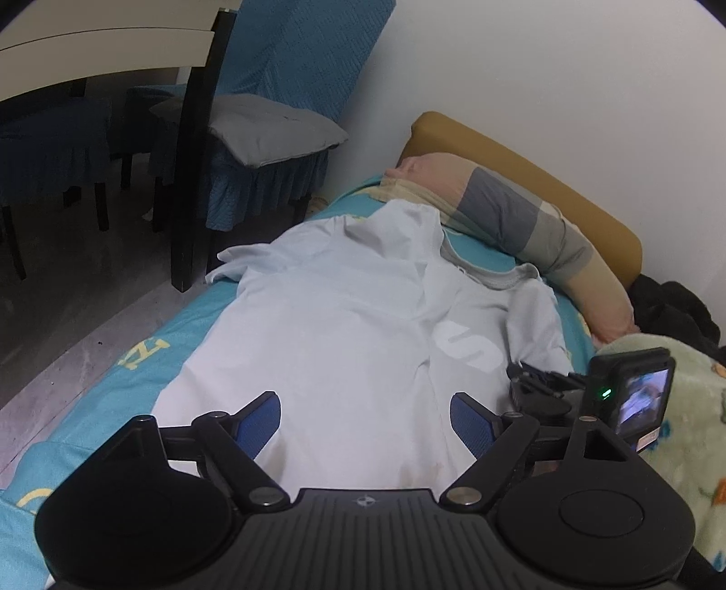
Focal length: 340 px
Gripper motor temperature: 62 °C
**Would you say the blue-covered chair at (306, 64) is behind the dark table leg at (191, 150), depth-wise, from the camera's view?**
yep

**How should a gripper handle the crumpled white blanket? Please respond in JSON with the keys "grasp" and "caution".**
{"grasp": "Pinch a raised fold or a loose edge of the fabric and lift slowly.", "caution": "Avoid snagging or dragging the material beneath it."}

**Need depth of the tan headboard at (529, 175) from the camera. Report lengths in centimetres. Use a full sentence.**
Looking through the camera, the tan headboard at (529, 175) is about 83.8 centimetres away.

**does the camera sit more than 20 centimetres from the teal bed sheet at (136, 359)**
yep

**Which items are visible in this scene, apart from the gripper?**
The scene shows a bed with a turquoise sheet, a white blanket, a striped pillow, blue-covered chairs, a grey cushion and part of a table with a dark leg.

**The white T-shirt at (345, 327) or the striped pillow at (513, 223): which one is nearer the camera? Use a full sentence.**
In the comparison between the white T-shirt at (345, 327) and the striped pillow at (513, 223), the closer to the camera is the white T-shirt.

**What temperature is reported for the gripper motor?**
62 °C

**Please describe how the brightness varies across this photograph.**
The wall and the white fabric are brightly lit, whereas the floor area at the left is in shadow.

